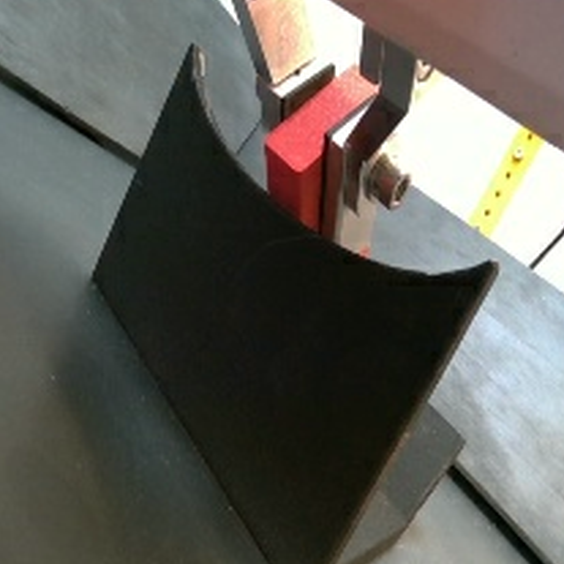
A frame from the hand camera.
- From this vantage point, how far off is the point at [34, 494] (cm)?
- 7.7 cm.
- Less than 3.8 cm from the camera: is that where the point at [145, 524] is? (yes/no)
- No.
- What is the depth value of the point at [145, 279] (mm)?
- 149 mm.
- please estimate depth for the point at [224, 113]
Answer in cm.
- 50.5 cm.
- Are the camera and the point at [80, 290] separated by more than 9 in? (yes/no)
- No.
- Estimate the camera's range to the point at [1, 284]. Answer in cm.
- 12.1 cm.
